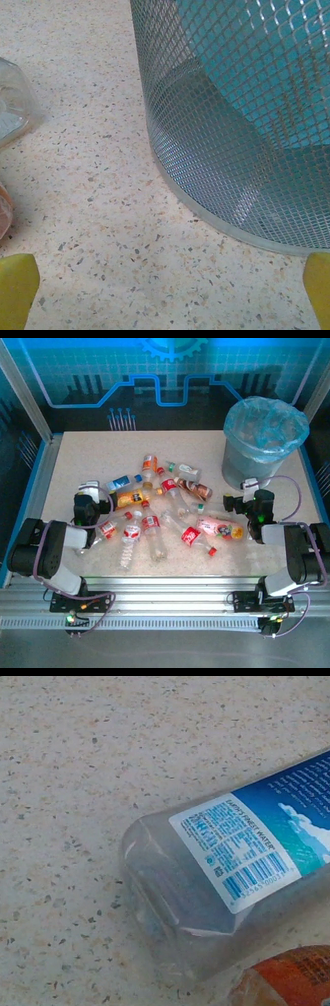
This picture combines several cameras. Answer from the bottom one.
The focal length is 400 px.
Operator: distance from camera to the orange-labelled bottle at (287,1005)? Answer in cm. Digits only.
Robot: 9.6
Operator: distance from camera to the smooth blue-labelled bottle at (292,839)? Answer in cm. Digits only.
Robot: 13.7
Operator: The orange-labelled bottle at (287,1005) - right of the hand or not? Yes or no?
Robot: yes
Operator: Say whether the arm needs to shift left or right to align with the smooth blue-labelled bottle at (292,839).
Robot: right
